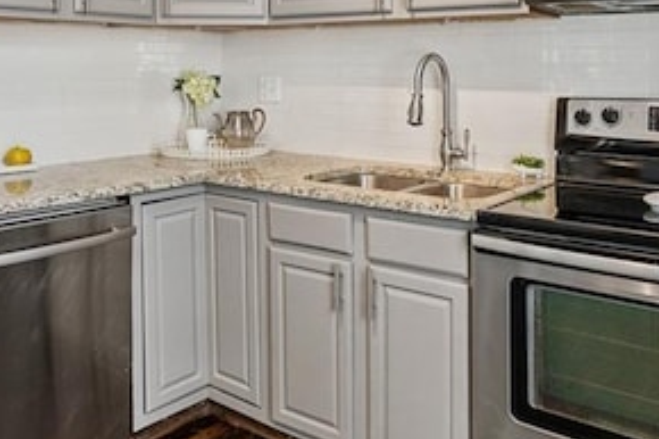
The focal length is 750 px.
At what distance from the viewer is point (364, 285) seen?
2.32 metres

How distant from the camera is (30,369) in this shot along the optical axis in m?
2.25

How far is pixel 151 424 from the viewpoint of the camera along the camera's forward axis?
2694mm

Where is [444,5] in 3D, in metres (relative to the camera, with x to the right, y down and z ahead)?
(0.37, -0.70, 2.37)

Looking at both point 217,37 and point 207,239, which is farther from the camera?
point 217,37

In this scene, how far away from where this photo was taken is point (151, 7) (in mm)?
2825

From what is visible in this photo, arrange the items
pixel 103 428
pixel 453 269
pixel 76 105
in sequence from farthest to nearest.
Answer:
pixel 76 105 → pixel 103 428 → pixel 453 269

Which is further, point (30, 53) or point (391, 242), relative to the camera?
point (30, 53)

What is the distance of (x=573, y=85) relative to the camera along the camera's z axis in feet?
8.04

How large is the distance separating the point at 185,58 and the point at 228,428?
62.5 inches

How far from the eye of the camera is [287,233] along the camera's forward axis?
2491mm

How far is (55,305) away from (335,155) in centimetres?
132

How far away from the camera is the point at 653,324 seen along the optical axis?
1.76 m

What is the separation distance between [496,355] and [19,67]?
6.57 ft

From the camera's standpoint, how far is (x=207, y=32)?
3401 millimetres

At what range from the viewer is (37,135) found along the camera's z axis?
286 cm

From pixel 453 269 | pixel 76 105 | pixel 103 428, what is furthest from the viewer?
pixel 76 105

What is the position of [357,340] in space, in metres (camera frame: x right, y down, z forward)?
(0.09, 0.36, 2.38)

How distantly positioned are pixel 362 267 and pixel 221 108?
1.49 metres

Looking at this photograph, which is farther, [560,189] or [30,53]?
[30,53]

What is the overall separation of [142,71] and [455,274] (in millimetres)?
1773

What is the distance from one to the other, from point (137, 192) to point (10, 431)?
0.78m

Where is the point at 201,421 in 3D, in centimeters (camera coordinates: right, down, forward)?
(-48, 74, 291)
